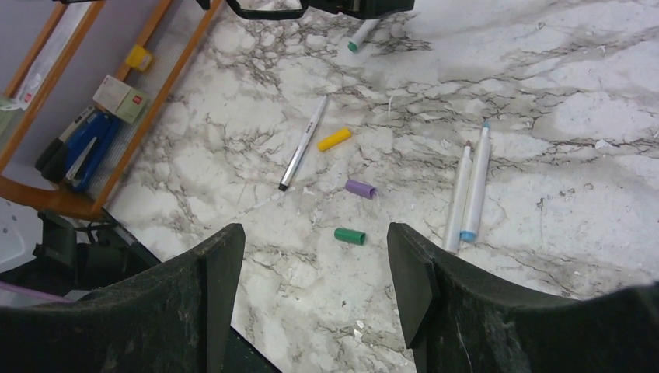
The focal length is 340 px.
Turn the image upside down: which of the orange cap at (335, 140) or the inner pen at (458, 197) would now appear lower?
the orange cap
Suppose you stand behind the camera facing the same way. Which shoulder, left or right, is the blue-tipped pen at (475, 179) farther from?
left
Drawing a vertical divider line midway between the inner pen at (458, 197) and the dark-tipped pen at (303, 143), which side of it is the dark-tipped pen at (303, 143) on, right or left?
left
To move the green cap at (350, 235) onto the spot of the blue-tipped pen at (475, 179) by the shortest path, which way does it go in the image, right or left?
right
